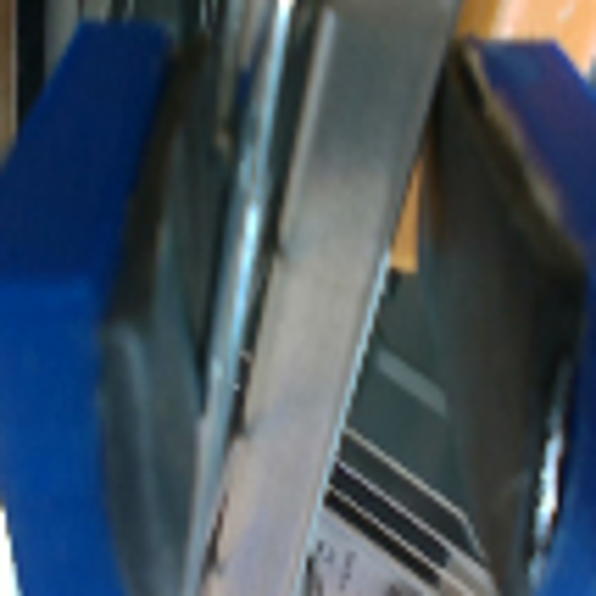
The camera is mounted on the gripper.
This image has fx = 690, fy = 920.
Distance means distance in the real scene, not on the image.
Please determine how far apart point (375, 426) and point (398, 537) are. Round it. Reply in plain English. The distance is about 3 centimeters.
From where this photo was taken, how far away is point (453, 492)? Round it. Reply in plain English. Estimated at 26 centimeters.
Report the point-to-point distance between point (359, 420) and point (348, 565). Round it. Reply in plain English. Roughly 4 centimeters.
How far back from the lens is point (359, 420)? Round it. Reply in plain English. It's roughly 27 centimeters from the lens.
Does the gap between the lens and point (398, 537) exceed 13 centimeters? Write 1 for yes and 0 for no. 1
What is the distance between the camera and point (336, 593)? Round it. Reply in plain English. Close to 27 centimeters.
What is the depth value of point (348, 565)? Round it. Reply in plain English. That's 27 centimeters.
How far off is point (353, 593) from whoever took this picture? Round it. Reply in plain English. I'd estimate 27 centimeters.
